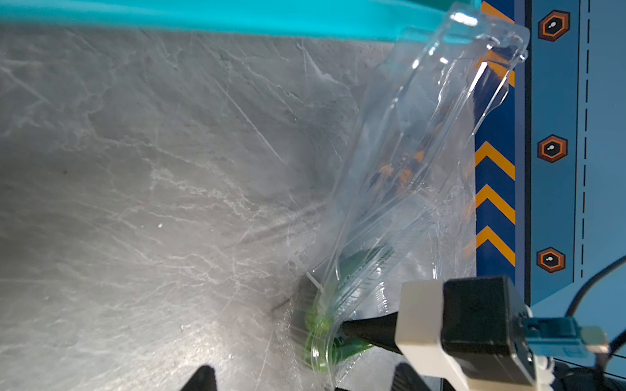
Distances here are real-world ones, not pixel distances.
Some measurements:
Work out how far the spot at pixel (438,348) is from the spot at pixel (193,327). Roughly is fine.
12 cm
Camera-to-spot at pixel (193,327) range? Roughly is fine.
16 cm
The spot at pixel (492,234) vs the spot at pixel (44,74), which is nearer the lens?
the spot at pixel (44,74)
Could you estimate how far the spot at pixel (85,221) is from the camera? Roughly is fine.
13 cm
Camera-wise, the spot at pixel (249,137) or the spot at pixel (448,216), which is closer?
the spot at pixel (249,137)
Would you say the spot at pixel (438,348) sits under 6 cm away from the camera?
no
